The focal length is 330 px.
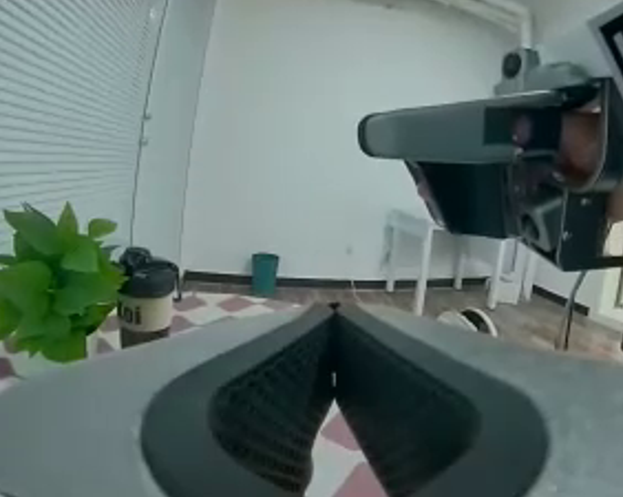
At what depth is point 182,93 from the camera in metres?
1.75

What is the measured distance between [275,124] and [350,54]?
928mm

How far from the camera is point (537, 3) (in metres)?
2.35

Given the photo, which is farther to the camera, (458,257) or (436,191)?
(458,257)

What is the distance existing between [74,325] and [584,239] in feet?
1.67

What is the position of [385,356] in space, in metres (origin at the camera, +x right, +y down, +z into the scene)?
(0.018, 0.028, 0.087)

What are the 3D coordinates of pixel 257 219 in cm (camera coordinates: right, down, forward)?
(-43.2, -21.9, 267.2)

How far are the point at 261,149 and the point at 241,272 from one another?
100.6 cm

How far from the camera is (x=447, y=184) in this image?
183mm

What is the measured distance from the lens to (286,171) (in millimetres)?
2628

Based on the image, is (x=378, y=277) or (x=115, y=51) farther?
(x=378, y=277)

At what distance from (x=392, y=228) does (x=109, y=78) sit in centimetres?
255.9

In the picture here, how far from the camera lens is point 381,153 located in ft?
0.47

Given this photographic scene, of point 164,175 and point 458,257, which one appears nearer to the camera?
point 164,175

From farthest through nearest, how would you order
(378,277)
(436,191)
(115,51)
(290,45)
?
(378,277) → (290,45) → (115,51) → (436,191)

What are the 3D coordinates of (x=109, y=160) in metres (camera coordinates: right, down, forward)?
(-0.676, -0.256, 1.003)

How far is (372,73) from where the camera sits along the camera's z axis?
2.59m

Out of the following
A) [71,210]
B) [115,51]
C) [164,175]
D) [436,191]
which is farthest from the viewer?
[164,175]

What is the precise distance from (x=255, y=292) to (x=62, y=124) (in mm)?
2152

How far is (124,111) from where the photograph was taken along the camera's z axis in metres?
1.04

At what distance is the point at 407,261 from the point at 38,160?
9.632 ft

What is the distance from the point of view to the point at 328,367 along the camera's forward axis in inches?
4.39

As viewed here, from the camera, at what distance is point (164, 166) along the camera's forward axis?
1688 mm
